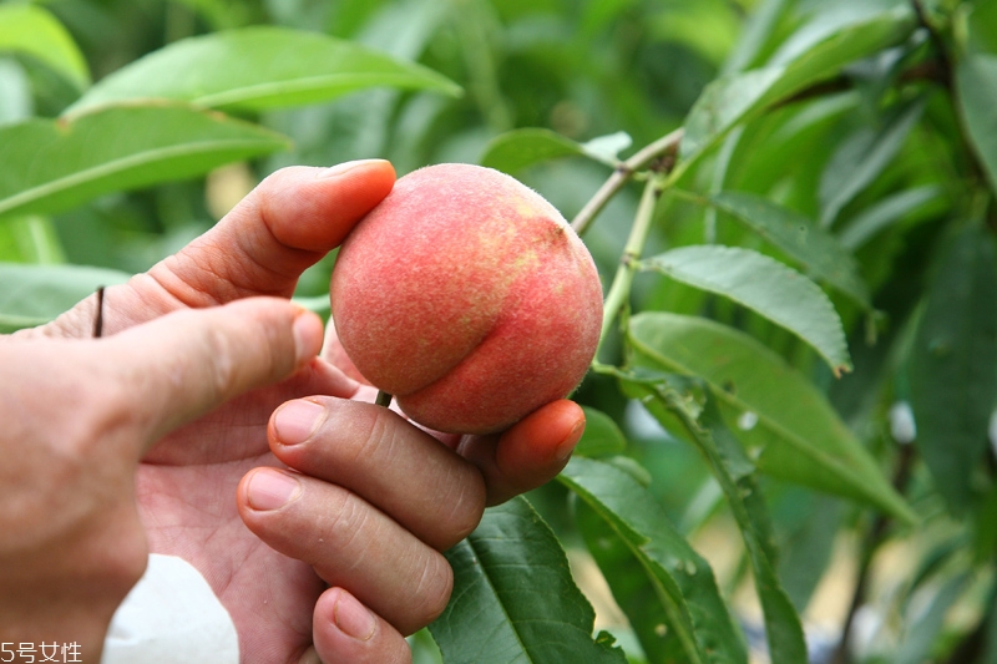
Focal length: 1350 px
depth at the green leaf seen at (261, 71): 46 centimetres.
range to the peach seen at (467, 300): 30 centimetres.
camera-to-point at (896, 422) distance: 62 centimetres.
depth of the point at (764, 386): 41 centimetres.
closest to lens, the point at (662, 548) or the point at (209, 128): The point at (662, 548).
